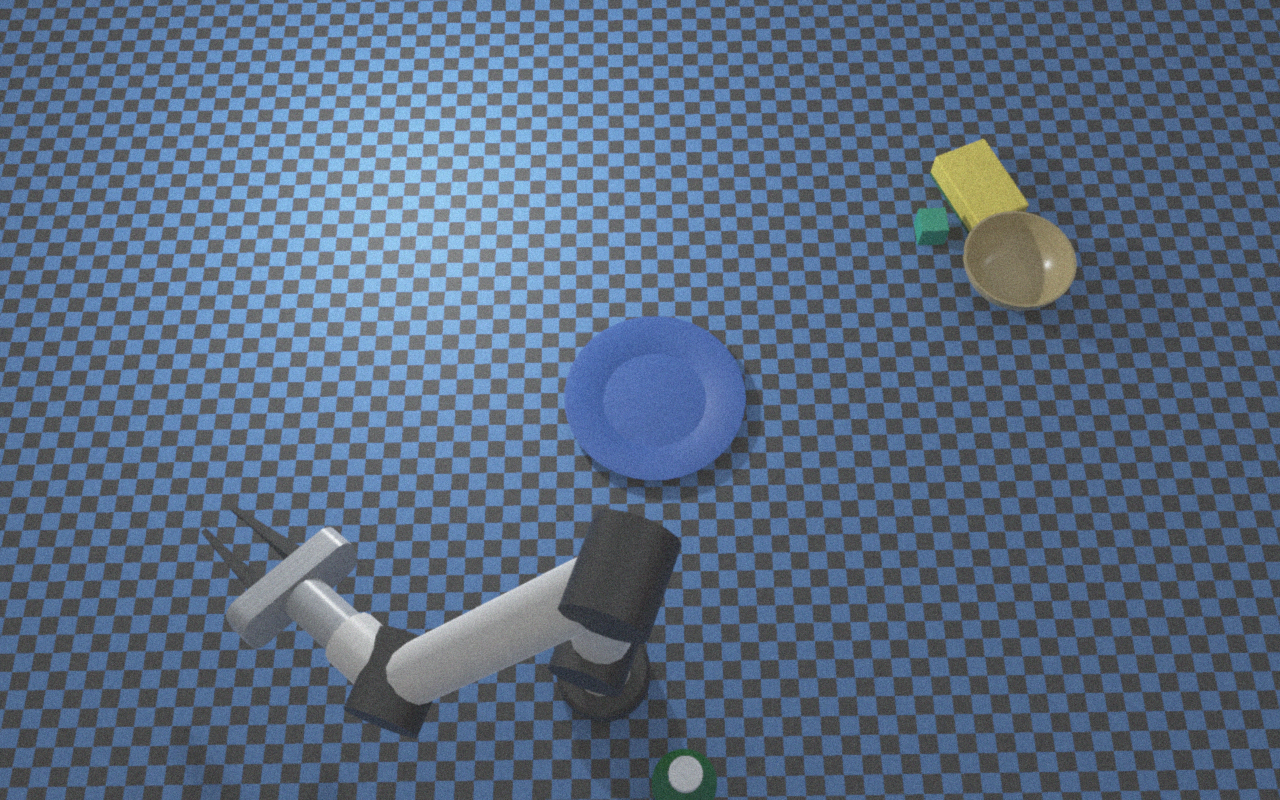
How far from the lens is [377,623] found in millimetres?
1198

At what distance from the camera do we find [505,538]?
54.97 inches

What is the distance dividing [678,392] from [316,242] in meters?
0.486

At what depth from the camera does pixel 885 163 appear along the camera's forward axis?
63.00 inches

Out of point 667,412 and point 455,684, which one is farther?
point 667,412

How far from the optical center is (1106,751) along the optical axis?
1.293 m

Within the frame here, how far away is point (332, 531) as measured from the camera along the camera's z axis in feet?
4.129

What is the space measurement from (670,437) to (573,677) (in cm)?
34.7

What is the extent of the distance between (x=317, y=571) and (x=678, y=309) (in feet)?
1.739

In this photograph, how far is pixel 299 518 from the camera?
4.623 ft

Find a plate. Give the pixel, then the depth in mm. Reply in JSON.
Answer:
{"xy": [654, 398], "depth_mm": 1461}

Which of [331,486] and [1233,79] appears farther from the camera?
[1233,79]

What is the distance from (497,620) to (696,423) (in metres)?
0.471

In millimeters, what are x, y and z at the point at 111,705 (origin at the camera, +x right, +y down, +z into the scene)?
(-548, 317, 1324)

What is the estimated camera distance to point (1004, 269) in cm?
152.8

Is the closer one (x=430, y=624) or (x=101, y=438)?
(x=430, y=624)

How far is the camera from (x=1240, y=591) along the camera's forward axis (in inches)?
53.60

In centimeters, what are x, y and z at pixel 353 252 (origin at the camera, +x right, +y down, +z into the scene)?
(-34.9, -18.0, 155.4)

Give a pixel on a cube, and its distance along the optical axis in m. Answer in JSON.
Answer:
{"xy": [931, 226], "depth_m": 1.522}
